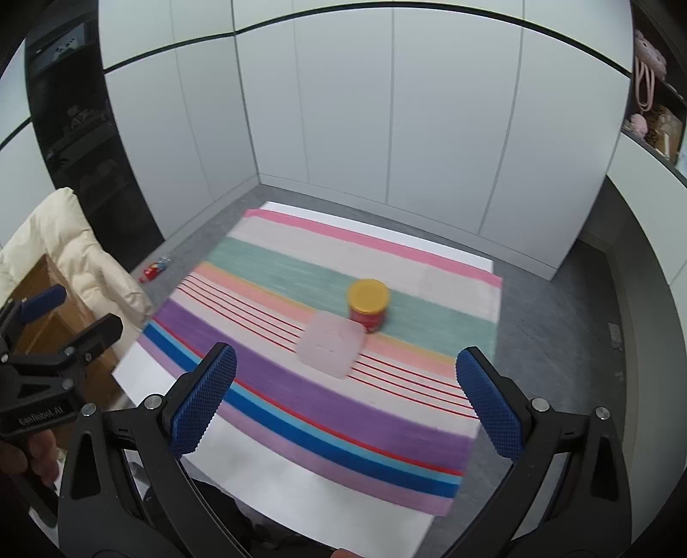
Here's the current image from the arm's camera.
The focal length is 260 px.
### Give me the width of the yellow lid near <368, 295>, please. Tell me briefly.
Approximately 56 millimetres.

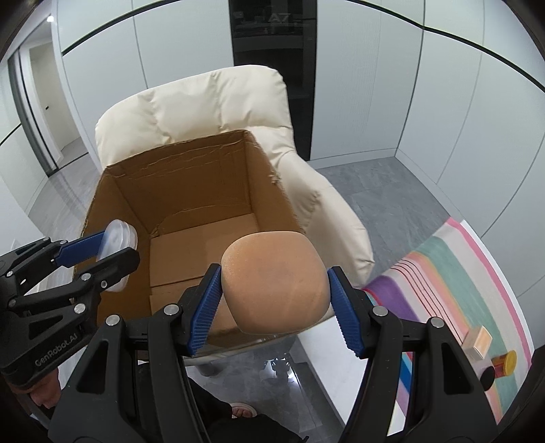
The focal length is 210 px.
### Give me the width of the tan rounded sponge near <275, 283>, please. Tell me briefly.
Approximately 55 millimetres.

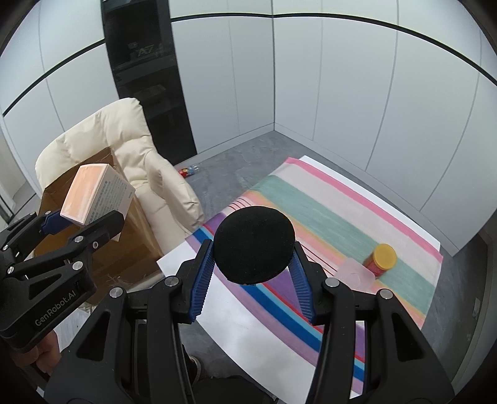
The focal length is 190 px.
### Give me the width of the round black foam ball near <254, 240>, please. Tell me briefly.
Approximately 48 millimetres.

